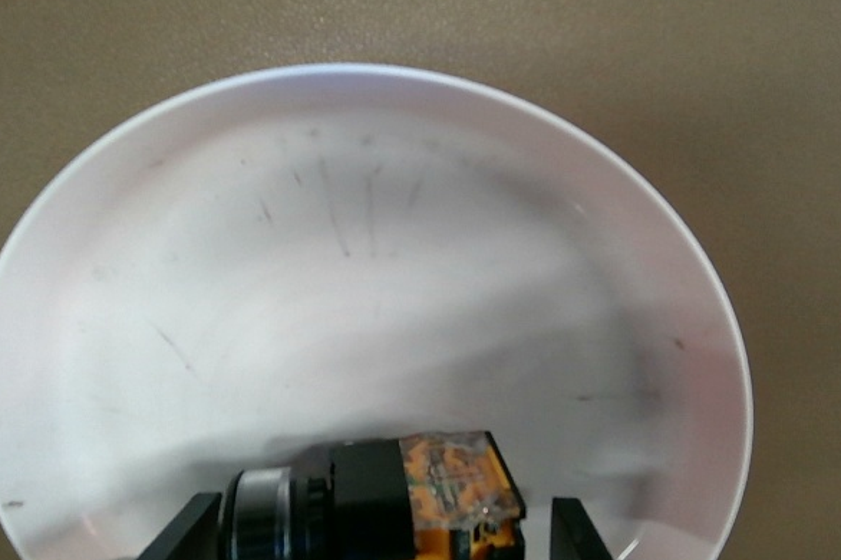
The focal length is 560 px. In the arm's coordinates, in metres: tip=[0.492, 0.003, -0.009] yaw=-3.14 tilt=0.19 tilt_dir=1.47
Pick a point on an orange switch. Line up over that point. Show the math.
Orange switch: at (375, 537)
Going straight down, the gripper lands at: (393, 511)
Error right in the image ≈ -0.001 m
Error up in the image ≈ 0.023 m (measured parallel to the ground, though from here the point appears below the landing spot)
Image right, in the arm's axes = (cos(yaw), sin(yaw)) = (cos(-3.14), sin(-3.14)) = (-1.000, -0.002)
Image up, in the arm's axes = (-sin(yaw), cos(yaw)) = (0.002, -1.000)
Move = error right × image right + error up × image up = -0.001 × (-1.000, -0.002) + 0.023 × (0.002, -1.000) = (0.001, -0.023) m
Target = tip + move = (0.492, 0.003) + (0.001, -0.023) = (0.493, -0.020) m
Length of the move = √(0.001² + (-0.023)²) = 0.023 m
Lined up before the move (within 0.02 m)? 0.023 ≥ 0.02, so no
